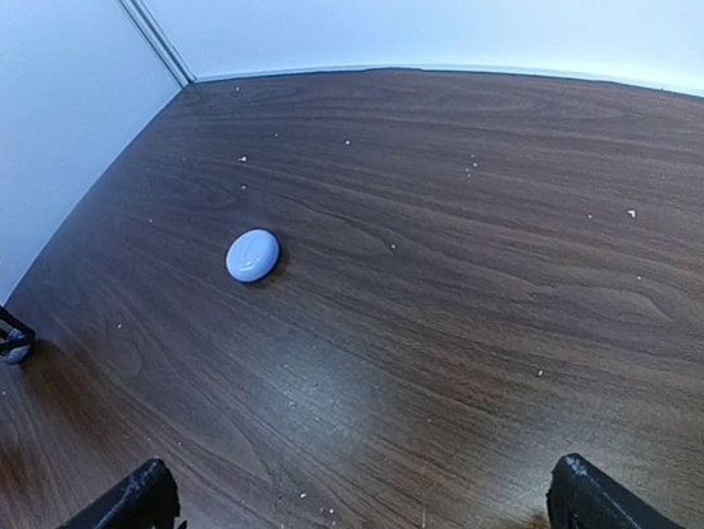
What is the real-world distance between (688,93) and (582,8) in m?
0.128

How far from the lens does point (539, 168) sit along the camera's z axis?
32.7 cm

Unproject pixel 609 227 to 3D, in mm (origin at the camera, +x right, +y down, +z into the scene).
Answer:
(179, -25, 273)

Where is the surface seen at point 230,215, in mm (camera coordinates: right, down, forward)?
(-125, -50, 446)

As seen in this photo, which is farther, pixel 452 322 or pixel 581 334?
pixel 452 322

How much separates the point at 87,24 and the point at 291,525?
0.831 metres

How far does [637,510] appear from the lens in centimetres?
6.1

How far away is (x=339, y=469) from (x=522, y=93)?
1.192 feet

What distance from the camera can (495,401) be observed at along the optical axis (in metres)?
0.242

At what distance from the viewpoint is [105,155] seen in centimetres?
72.7

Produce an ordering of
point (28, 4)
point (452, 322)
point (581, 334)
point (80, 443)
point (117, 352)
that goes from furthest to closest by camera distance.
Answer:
point (28, 4), point (117, 352), point (80, 443), point (452, 322), point (581, 334)

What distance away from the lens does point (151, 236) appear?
49.1 cm

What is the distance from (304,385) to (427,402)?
0.088 metres

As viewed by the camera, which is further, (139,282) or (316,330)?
(139,282)

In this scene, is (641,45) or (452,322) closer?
(452,322)

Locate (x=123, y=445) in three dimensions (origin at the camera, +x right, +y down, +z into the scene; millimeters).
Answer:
(-196, 156, 326)

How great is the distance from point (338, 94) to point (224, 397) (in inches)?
14.50

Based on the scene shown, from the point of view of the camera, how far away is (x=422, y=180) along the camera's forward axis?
36.8cm

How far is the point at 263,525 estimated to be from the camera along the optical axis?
0.246m

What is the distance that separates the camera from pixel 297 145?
1.553ft

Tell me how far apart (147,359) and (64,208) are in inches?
19.40

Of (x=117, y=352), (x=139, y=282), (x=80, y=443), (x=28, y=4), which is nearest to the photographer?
(x=80, y=443)

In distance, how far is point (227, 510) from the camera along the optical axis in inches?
10.28
